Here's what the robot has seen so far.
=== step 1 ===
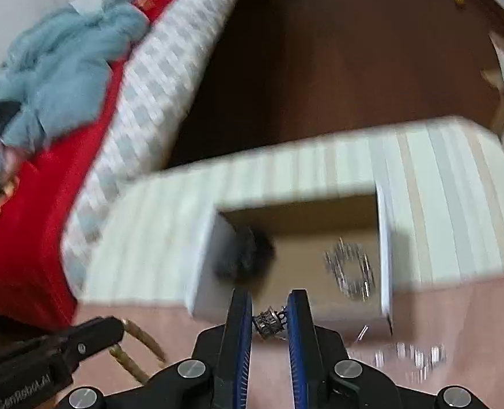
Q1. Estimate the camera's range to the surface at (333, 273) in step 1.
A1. That's 13.9 inches.

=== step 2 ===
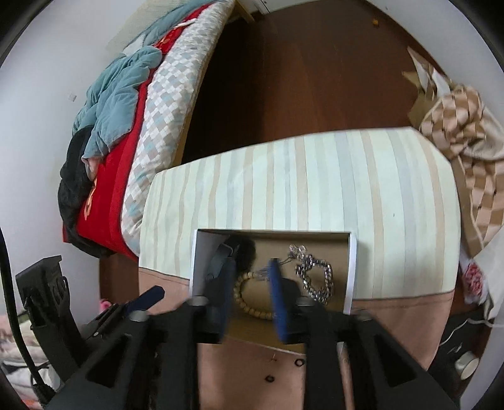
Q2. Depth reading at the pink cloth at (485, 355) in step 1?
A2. Depth: 9.5 inches.

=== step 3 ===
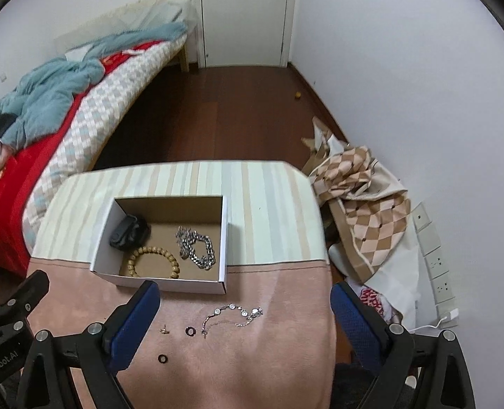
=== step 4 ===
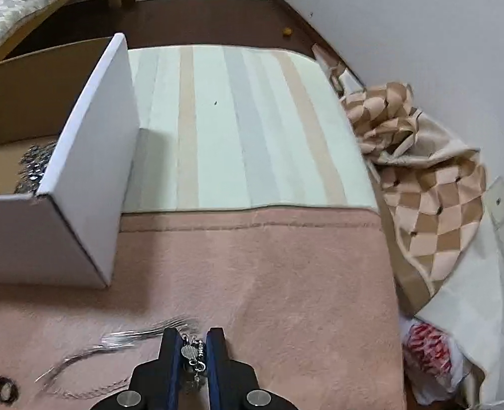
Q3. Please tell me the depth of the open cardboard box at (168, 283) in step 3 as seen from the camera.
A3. I'd say 9.3 inches.

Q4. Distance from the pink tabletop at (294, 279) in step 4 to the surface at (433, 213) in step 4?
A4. Somewhere around 19.9 inches.

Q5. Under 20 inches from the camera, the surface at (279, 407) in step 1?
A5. yes

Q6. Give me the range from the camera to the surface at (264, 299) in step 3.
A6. 11.0 inches.

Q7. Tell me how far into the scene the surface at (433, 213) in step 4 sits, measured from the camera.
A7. Close to 20.7 inches.

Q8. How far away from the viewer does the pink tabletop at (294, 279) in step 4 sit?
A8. It's roughly 5.7 inches from the lens.

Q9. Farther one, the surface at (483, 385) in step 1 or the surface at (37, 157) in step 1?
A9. The surface at (37, 157) in step 1 is deeper.

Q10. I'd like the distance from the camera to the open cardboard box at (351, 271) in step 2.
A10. 5.5 inches from the camera.

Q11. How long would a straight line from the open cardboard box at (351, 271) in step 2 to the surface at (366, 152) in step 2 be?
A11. It comes to 6.2 inches.

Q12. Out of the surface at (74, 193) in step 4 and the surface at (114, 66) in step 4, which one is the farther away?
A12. the surface at (114, 66) in step 4

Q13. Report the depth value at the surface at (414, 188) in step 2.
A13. It's roughly 6.6 inches from the lens.

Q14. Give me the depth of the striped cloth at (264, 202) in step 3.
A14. Maybe 14.6 inches.

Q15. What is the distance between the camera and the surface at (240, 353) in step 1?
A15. Its depth is about 3.4 inches.

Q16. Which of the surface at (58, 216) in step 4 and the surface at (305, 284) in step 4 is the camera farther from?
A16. Looks like the surface at (305, 284) in step 4.

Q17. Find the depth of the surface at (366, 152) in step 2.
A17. Estimated at 8.2 inches.

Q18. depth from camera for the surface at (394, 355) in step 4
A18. The camera is 5.1 inches from the surface at (394, 355) in step 4.

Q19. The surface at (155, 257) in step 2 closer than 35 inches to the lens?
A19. yes

